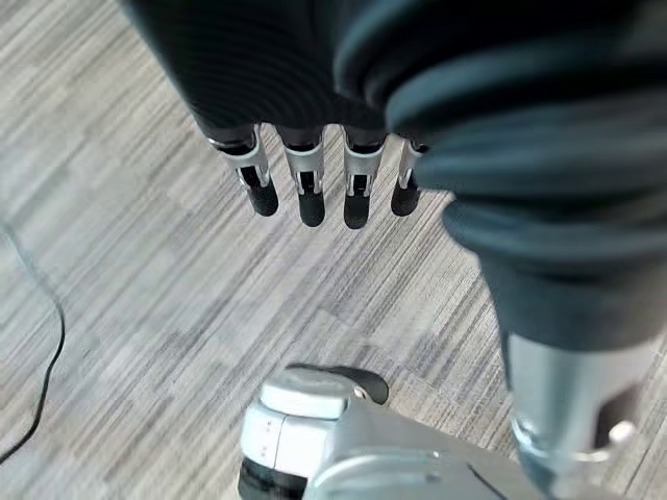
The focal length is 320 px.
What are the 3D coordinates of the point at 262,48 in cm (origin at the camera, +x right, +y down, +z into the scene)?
(-1.6, -4.4, 6.5)

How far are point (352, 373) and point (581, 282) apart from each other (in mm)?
571

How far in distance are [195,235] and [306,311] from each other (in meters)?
0.269

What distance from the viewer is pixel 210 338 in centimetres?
61.3

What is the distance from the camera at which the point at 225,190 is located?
665 mm

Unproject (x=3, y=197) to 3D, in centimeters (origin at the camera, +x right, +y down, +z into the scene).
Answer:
(-69.8, -15.0, 67.2)

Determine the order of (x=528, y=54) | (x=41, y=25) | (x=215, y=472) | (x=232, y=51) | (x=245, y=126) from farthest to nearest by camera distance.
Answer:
(x=41, y=25) > (x=215, y=472) > (x=245, y=126) > (x=232, y=51) > (x=528, y=54)

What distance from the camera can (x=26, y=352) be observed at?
2.002 ft

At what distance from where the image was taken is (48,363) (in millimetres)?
608

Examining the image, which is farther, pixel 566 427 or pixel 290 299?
pixel 290 299

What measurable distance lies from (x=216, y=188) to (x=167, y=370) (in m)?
0.363

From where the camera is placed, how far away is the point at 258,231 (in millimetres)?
648

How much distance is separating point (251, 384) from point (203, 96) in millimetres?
591

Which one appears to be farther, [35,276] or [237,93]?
[35,276]

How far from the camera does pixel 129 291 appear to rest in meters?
0.627

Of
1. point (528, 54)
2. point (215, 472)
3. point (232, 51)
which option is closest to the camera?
point (528, 54)

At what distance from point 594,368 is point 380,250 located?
0.582 meters

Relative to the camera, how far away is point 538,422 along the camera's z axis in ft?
0.255

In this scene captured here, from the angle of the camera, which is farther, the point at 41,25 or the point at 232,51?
the point at 41,25

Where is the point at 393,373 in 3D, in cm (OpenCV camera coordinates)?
(9.7, 19.2, 60.2)

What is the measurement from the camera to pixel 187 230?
0.650m

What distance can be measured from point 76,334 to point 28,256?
195 mm

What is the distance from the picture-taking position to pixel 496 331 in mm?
618
